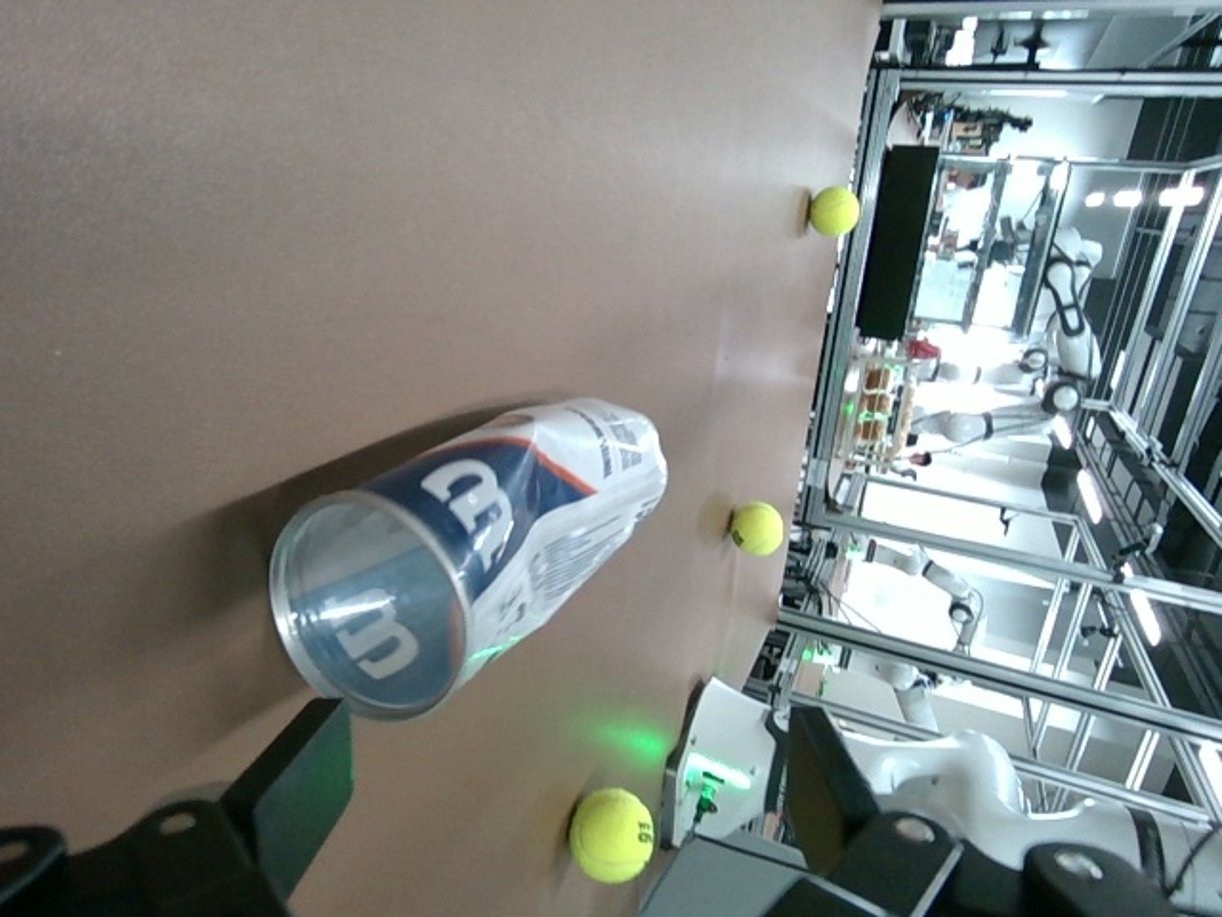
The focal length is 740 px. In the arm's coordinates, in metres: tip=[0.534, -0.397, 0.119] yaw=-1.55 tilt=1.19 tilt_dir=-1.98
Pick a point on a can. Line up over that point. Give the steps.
Can: at (413, 574)
Spot straight below the gripper: (180, 610)
Gap right in the image ≈ 0.052 m
Gap up in the image ≈ -0.011 m (measured in the arm's xy plane; from this camera angle, the point appears above the landing spot)
Image right, in the arm's axes = (cos(yaw), sin(yaw)) = (cos(-1.55), sin(-1.55)) = (0.021, -1.000)
Image up, in the arm's axes = (-sin(yaw), cos(yaw)) = (1.000, 0.021)
Move = gap right × image right + gap up × image up = 0.052 × (0.021, -1.000) + (-0.011) × (1.000, 0.021) = (-0.010, -0.052) m
Goal = tip + move = (0.534, -0.397) + (-0.010, -0.052) = (0.524, -0.449) m
Length of the move = √((-0.010)² + (-0.052)²) = 0.053 m
Lined up to begin with (within 0.02 m)? 0.053 ≥ 0.02, so no
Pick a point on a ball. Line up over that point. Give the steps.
Ball: at (613, 822)
Spot straight below the gripper: (180, 610)
Gap right in the image ≈ 0.230 m
Gap up in the image ≈ -0.368 m
Image right, in the arm's axes = (cos(yaw), sin(yaw)) = (cos(-1.55), sin(-1.55)) = (0.021, -1.000)
Image up, in the arm's axes = (-sin(yaw), cos(yaw)) = (1.000, 0.021)
Move = gap right × image right + gap up × image up = 0.230 × (0.021, -1.000) + (-0.368) × (1.000, 0.021) = (-0.363, -0.238) m
Goal = tip + move = (0.534, -0.397) + (-0.363, -0.238) = (0.171, -0.635) m
Length of the move = √((-0.363)² + (-0.238)²) = 0.434 m
Lined up to begin with (within 0.02 m)? 0.434 ≥ 0.02, so no
